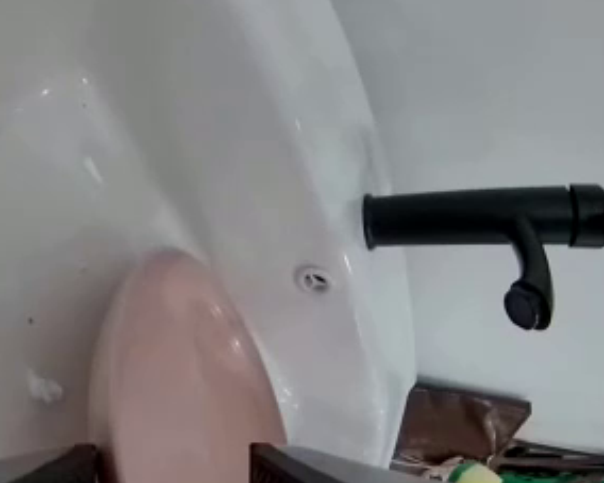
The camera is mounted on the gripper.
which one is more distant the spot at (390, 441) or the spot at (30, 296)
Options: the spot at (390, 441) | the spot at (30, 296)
the spot at (390, 441)
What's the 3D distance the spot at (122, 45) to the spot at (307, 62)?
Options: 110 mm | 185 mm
110 mm
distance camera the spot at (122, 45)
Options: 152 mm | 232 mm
152 mm
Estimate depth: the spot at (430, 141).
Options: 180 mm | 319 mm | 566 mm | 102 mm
319 mm
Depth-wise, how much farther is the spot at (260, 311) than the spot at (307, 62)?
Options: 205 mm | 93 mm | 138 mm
93 mm
